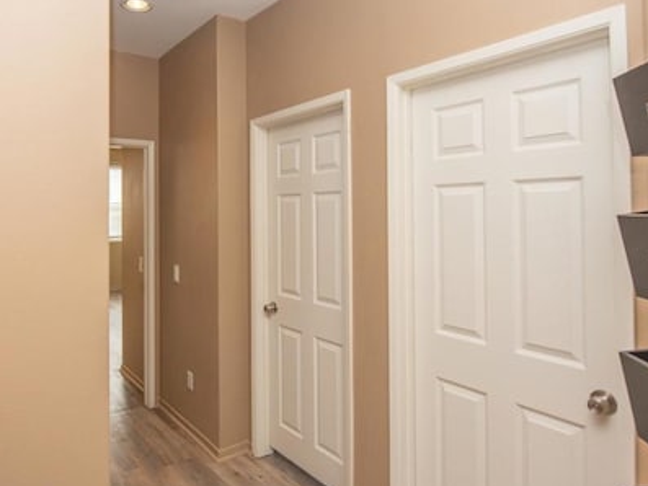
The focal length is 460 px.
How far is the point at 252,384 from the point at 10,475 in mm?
1889

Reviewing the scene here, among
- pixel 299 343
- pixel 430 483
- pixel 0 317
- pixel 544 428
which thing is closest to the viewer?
pixel 0 317

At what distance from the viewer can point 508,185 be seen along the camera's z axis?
1756 mm

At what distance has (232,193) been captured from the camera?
2840 mm

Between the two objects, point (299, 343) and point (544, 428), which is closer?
point (544, 428)

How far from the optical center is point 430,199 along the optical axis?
200cm

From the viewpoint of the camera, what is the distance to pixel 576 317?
1.63 metres

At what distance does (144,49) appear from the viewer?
3.17 m

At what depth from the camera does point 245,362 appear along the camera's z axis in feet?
9.74

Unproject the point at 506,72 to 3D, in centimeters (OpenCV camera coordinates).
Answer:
(64, -62, 174)

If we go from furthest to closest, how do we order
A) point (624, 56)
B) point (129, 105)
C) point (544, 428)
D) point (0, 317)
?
point (129, 105)
point (544, 428)
point (624, 56)
point (0, 317)

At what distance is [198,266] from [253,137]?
928 mm

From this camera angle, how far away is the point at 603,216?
5.08 ft

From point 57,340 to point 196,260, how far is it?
1870 mm

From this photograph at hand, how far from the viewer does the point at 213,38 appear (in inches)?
108

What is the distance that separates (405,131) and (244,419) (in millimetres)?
2053

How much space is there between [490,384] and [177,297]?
2.17 metres

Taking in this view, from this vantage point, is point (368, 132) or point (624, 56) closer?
point (624, 56)

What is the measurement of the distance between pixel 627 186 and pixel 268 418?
2.30 metres

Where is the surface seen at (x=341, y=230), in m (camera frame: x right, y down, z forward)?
(0.08, -0.07, 2.43)

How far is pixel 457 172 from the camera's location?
1.90 m

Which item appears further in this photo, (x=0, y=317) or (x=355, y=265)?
(x=355, y=265)

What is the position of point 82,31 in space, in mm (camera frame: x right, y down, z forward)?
(-655, -575, 1126)
